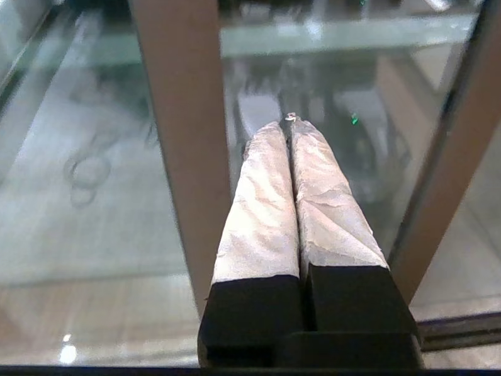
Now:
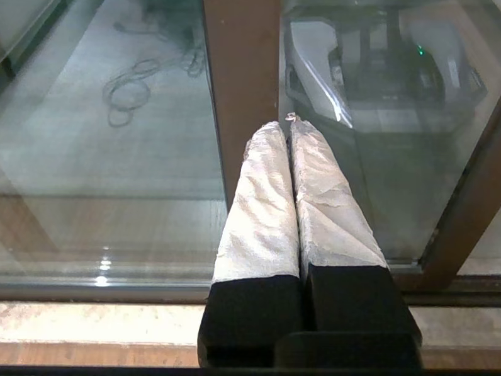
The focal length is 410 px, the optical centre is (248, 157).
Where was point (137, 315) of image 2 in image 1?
out of view
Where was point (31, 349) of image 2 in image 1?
out of view
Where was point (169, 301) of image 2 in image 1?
out of view
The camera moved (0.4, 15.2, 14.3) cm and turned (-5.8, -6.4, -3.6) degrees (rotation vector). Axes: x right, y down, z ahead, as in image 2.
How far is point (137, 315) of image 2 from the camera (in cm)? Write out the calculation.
Match in image 1: out of view, so can't triangulate
Depth by eye: about 101.0 cm
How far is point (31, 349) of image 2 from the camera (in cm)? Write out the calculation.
Match in image 1: out of view, so can't triangulate
Depth by eye: about 96.7 cm
